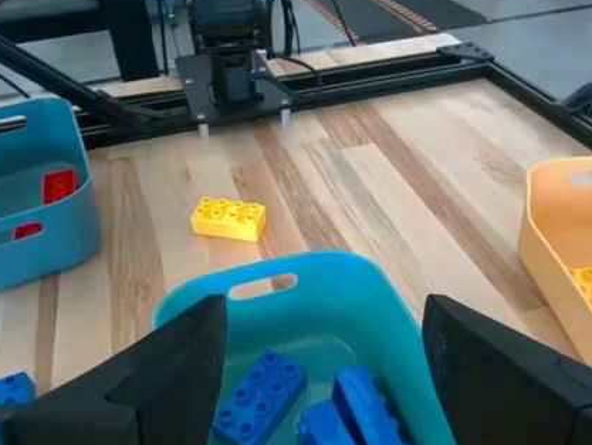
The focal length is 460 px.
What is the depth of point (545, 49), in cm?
294.4
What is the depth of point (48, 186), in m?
0.465
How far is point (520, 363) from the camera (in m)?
0.070
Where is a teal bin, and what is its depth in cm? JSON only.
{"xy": [3, 239], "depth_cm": 37.6}
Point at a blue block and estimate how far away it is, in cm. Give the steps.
Location: (253, 410)
Edges: (229, 443), (287, 359)
Size in pixels = sqrt((287 - 229)^2 + (443 - 359)^2) = 102 px
True size: about 6.4 cm
Depth = focal length * true size / size in pixels = 460 * 6.4 / 102 = 28.9 cm
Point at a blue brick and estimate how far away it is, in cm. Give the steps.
Location: (359, 403)
Edges: (352, 436), (389, 415)
Size in pixels = sqrt((389 - 352)^2 + (436 - 415)^2) = 43 px
True size: about 2.5 cm
Depth = focal length * true size / size in pixels = 460 * 2.5 / 43 = 26.7 cm
